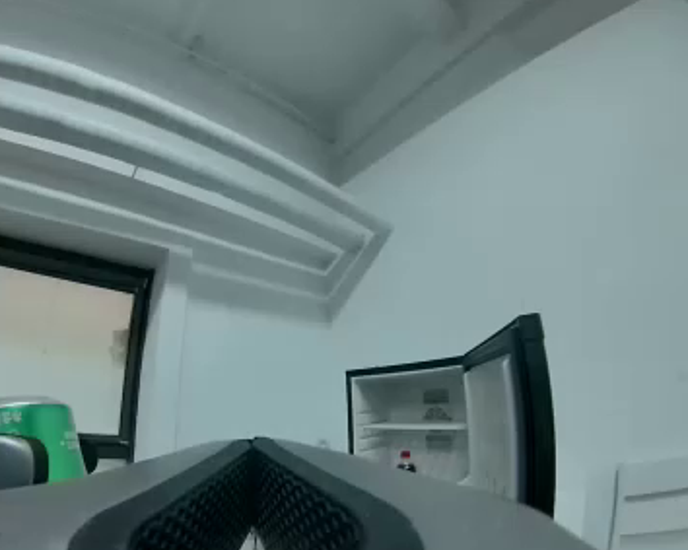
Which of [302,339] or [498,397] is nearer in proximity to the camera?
[498,397]

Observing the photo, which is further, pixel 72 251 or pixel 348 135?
pixel 348 135

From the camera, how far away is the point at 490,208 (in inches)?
50.27

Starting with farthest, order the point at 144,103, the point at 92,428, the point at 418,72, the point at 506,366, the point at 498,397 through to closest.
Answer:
the point at 418,72 > the point at 92,428 > the point at 144,103 > the point at 498,397 > the point at 506,366

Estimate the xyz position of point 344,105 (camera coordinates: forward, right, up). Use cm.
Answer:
(226.6, 6.3, 135.8)

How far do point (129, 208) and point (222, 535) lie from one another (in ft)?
4.794

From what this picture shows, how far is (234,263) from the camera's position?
146.6 centimetres

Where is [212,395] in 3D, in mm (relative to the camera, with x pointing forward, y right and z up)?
(1115, -549, -528)

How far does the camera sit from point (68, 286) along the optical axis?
3.213 ft

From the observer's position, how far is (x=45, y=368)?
0.782 m

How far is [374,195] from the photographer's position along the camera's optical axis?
1.789 meters

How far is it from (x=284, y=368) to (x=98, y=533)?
4.926 ft

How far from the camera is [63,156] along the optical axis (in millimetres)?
827

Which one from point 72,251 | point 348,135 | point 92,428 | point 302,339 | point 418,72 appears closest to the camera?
point 92,428

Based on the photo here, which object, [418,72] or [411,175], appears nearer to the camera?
[411,175]

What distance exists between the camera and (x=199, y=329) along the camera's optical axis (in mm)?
1183

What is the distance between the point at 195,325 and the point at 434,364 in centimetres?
98.5

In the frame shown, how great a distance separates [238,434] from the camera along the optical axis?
1.136 metres

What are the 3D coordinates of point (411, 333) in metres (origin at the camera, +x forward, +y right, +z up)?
(1.386, 0.316, -0.265)

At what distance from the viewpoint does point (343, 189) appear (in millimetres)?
2007

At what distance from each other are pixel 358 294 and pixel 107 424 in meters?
1.447

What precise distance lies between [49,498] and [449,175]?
1.629 m

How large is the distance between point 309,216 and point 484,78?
1200 millimetres
